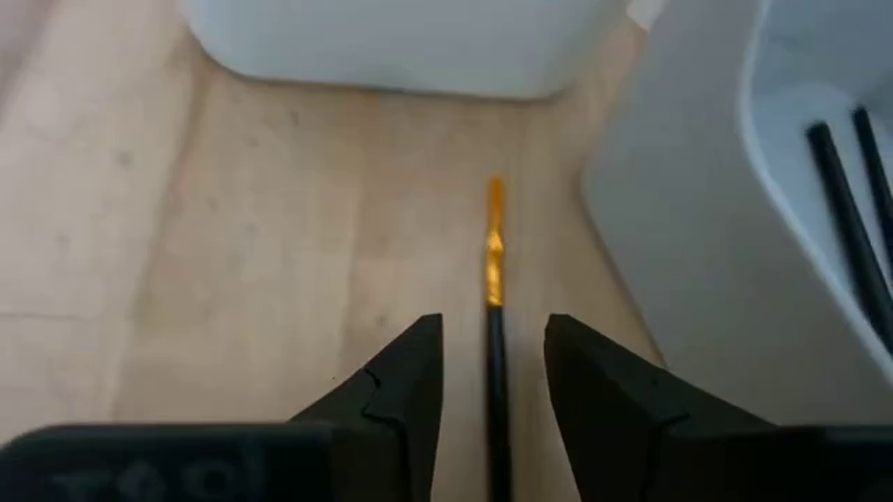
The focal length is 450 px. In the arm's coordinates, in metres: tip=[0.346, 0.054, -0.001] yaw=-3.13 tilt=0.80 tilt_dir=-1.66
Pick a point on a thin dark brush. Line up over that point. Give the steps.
Thin dark brush: pixel (491, 285)
Going straight down, the gripper lands at: (490, 334)
Error right in the image: about 0.001 m
Error up in the image: about 0.013 m
Image right, in the arm's axes = (cos(yaw), sin(yaw)) = (cos(-3.13), sin(-3.13)) = (-1.000, -0.012)
Image up, in the arm's axes = (-sin(yaw), cos(yaw)) = (0.012, -1.000)
Move = error right * image right + error up * image up = 0.001 * (-1.000, -0.012) + 0.013 * (0.012, -1.000) = (-0.001, -0.013) m
New position = tip + move = (0.346, 0.054) + (-0.001, -0.013) = (0.345, 0.041) m
Distance to move = sqrt((-0.001)^2 + (-0.013)^2) = 0.013 m
Lined up to begin with (within 0.02 m)? 0.013 < 0.02, so yes
